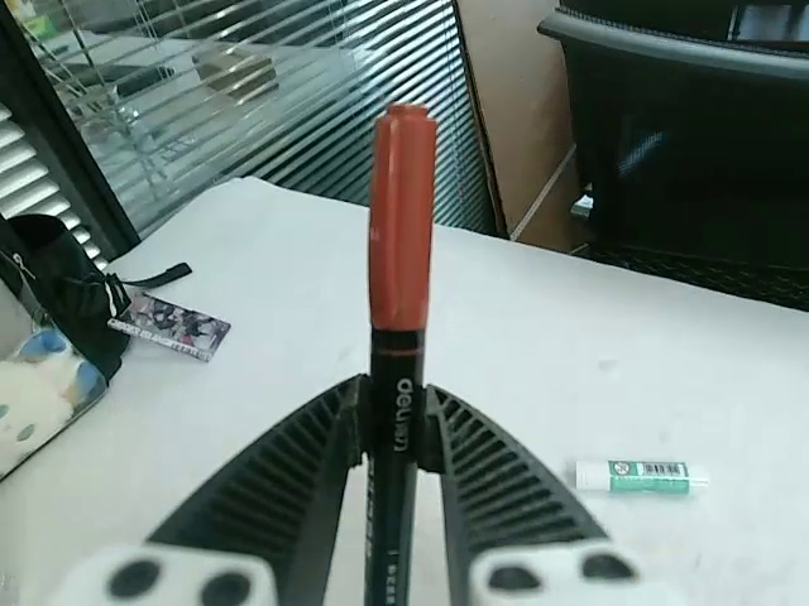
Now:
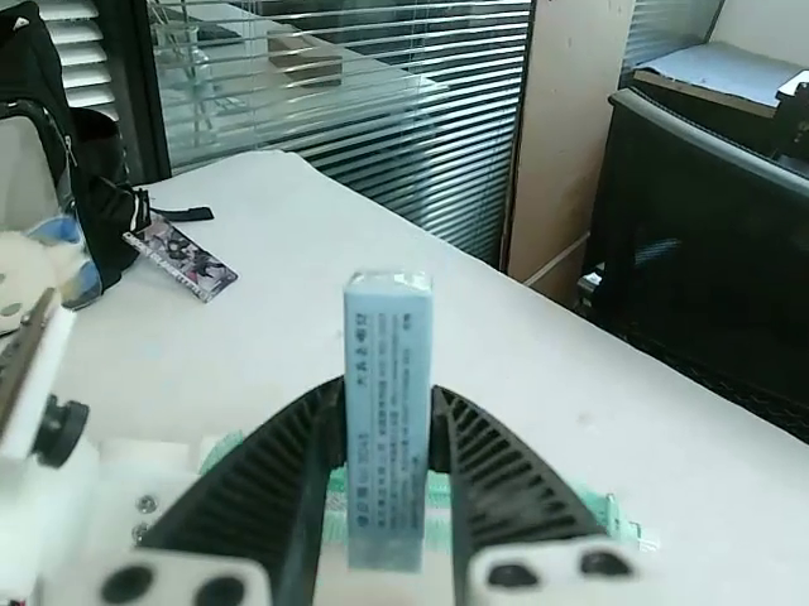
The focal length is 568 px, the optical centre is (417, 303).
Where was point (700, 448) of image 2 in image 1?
[731, 359]
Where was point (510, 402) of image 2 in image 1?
[527, 370]
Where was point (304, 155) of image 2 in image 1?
[262, 174]
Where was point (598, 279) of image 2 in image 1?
[590, 201]
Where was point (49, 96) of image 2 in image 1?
out of view
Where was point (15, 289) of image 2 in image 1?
[22, 414]
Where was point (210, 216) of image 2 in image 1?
[188, 270]
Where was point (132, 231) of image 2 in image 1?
[115, 317]
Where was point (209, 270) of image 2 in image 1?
[201, 328]
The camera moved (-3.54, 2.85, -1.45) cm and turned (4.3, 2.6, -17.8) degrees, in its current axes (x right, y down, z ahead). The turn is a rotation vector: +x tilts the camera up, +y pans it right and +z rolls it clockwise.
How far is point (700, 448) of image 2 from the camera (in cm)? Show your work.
In image 1: (731, 359)
Lens distortion: small
With the camera's turn undone = (731, 359) rotated by (-4.3, -2.6, 17.8) degrees = (665, 489)
Shift in y = 489 - 448 = 41 px
Pixels from centre = 489 - 303 = 186 px
Depth = (focal length * move down - pixels from centre * move ahead) / shift = (568 * 2.85 - 186 * (-1.45)) / 41 = (1618.8 - (-269.7)) / 41 = 1888.5 / 41 = 46.1 cm
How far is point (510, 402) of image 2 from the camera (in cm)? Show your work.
In image 1: (527, 370)
Lens distortion: small
With the camera's turn undone = (527, 370) rotated by (-4.3, -2.6, 17.8) degrees = (470, 439)
Shift in x = 470 - 510 = -40 px
Pixels from centre = 470 - 417 = 53 px
Depth = (focal length * move right - pixels from centre * move ahead) / shift = (568 * (-3.54) - 53 * (-1.45)) / (-40) = (-2010.72 - (-76.85)) / (-40) = -1933.87 / (-40) = 48.3 cm
